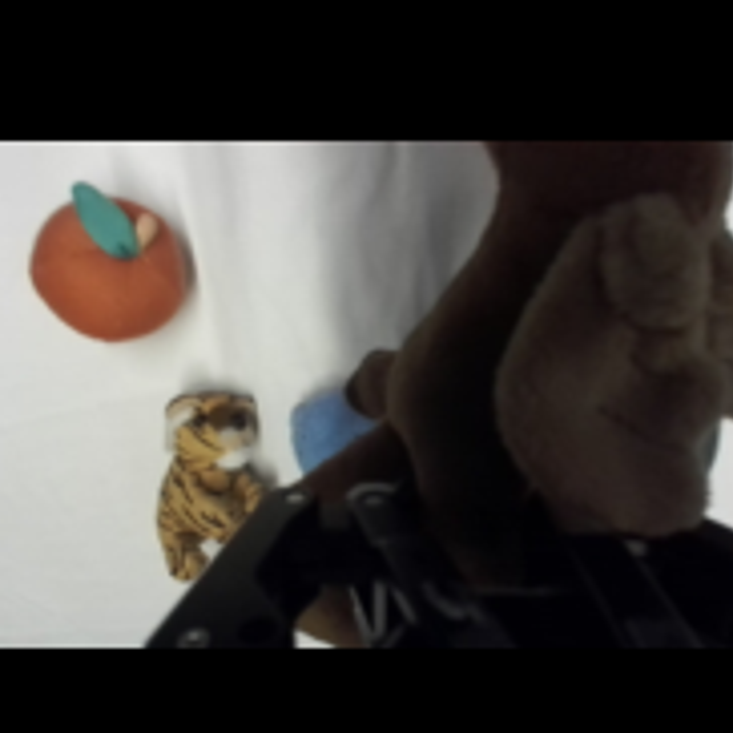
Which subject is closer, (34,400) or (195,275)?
(195,275)

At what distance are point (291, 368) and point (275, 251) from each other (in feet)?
0.29

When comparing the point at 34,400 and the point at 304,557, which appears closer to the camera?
the point at 304,557

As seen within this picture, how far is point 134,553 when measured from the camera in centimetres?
43.7

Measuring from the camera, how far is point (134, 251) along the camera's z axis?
0.31m

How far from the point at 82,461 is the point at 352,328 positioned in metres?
0.26

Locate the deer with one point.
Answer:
(594, 348)

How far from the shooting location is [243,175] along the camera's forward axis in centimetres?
35.4

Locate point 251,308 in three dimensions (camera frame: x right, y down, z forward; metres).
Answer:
(-0.087, -0.044, 0.376)

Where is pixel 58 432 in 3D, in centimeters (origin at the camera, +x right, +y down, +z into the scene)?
(-25.7, 5.6, 41.1)

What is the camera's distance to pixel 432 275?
1.190ft

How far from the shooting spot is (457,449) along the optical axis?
0.369ft

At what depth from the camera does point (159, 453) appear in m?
0.41

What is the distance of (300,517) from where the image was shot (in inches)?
4.19

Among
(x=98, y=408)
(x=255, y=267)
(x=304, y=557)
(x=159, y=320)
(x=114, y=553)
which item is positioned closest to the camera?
(x=304, y=557)

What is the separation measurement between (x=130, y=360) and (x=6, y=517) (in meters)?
0.20

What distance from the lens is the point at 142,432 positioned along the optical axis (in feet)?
1.33

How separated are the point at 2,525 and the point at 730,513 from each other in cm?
63.5
